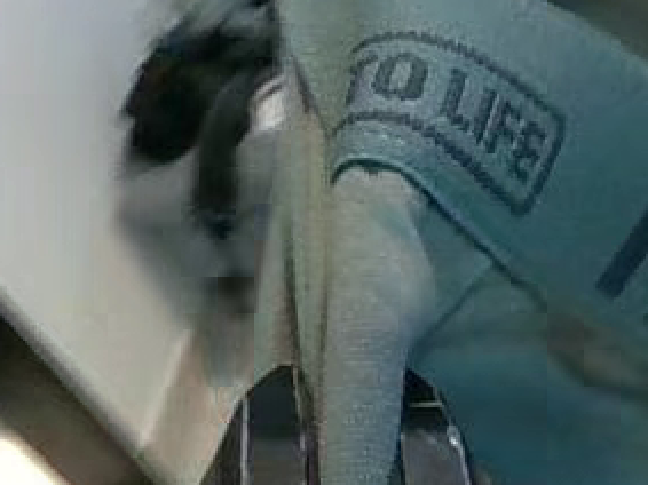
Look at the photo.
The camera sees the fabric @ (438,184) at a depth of 10 cm.
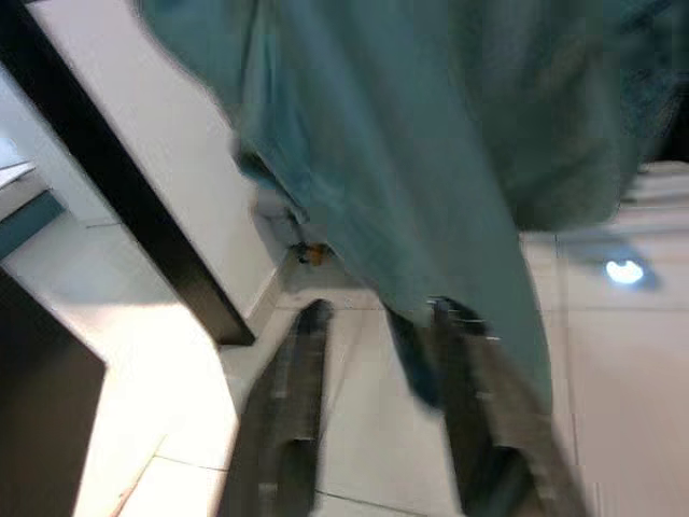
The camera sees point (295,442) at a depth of 7 cm.
